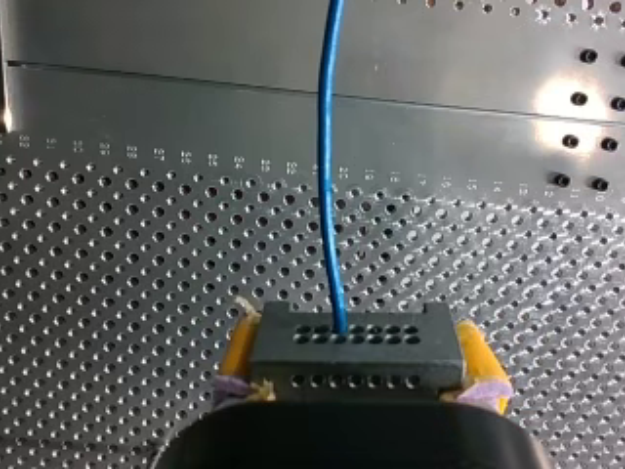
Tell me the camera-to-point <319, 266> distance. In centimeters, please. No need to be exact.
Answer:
It's 48 centimetres away.
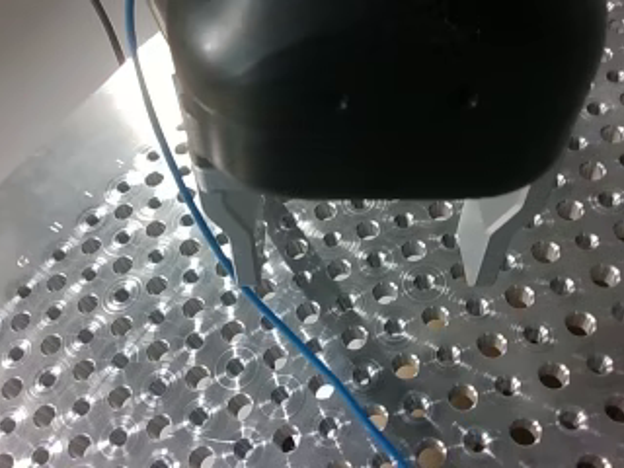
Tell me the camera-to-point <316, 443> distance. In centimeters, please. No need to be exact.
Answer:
It's 18 centimetres away.
